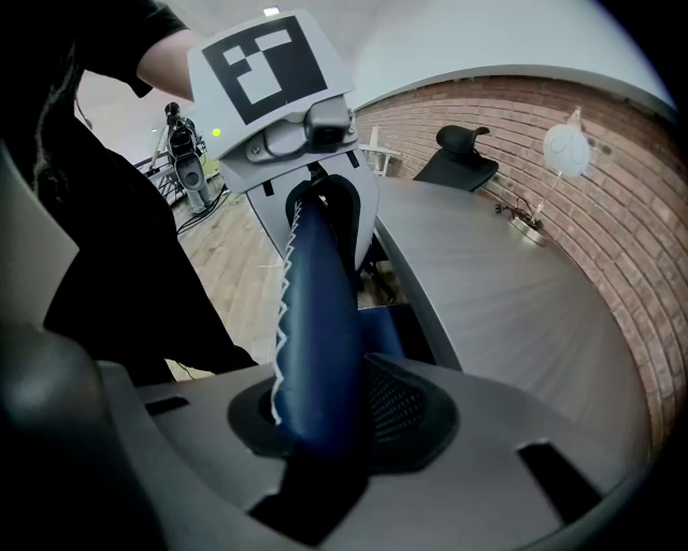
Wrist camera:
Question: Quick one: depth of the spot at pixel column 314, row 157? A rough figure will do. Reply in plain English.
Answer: Close to 105 millimeters.

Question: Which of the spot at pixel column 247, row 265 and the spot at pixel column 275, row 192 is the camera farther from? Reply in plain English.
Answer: The spot at pixel column 247, row 265 is further away.

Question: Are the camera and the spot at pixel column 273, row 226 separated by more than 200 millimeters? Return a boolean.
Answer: false

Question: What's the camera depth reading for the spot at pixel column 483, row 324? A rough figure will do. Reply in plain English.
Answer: The spot at pixel column 483, row 324 sits about 122 millimeters away.

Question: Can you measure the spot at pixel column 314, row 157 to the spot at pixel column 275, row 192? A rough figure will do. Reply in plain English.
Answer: ~39 millimeters

